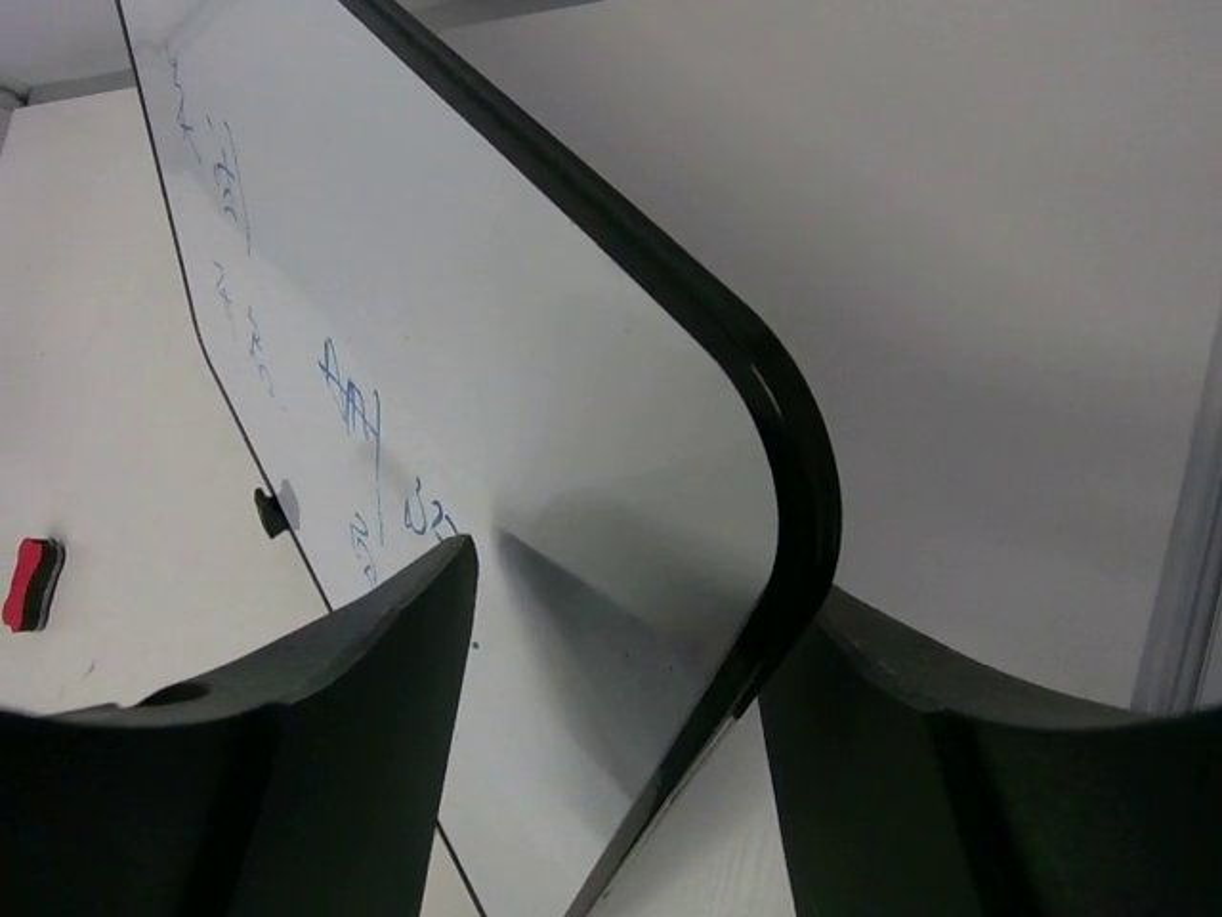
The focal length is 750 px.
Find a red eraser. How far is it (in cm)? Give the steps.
Pixel: (41, 554)
Edges: (20, 630), (46, 538)
Size in pixels = √((46 − 20)² + (630 − 538)²) = 96 px
Actual size ≈ 7.4 cm
Distance = focal length × actual size / size in pixels = 750 × 7.4 / 96 = 57.8 cm
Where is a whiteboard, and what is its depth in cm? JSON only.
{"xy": [455, 342], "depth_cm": 14.3}
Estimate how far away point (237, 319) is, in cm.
34.1
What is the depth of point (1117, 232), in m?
0.24
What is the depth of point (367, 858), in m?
0.09
